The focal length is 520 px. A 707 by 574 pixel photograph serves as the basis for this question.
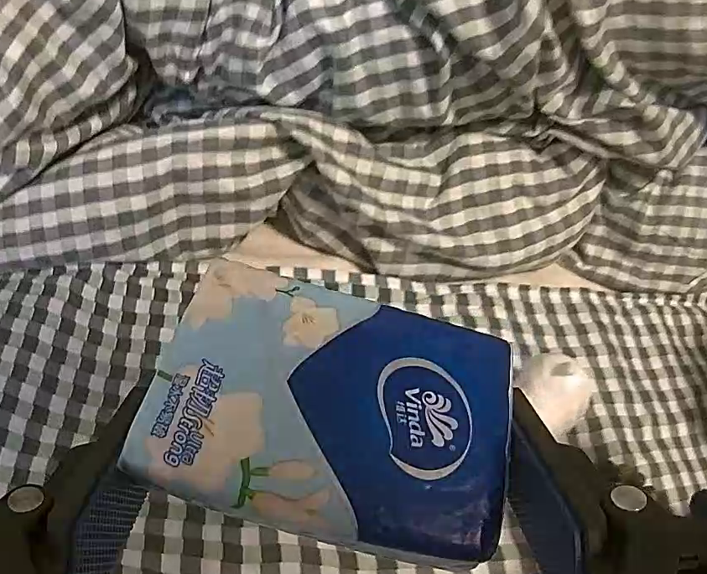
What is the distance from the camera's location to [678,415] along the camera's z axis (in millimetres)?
322

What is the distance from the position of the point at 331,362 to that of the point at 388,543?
0.121 ft

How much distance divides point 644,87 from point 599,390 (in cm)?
21.8

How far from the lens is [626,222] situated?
0.395 metres

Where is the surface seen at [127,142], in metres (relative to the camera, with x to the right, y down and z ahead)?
(-0.143, -0.091, 0.297)

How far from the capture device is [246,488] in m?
0.086

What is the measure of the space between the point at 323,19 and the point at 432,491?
0.286 meters

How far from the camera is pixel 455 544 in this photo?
8.6cm

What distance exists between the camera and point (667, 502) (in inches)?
10.57

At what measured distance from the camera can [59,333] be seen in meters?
0.274

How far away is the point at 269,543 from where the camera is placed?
0.223 metres

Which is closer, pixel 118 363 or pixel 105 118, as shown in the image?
pixel 118 363

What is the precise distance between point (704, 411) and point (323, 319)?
0.366 metres

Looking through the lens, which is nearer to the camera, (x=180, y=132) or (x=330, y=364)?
(x=330, y=364)

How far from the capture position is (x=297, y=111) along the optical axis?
1.086ft

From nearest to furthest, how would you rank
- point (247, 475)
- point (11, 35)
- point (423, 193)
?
point (247, 475) < point (11, 35) < point (423, 193)

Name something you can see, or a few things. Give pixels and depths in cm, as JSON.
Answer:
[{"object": "bunched grey checked duvet", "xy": [304, 23], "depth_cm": 29.1}, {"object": "blue Vinda tissue pack", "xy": [337, 425], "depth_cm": 9.4}]

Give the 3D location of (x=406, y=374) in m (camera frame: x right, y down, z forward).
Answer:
(0.011, 0.017, 0.102)
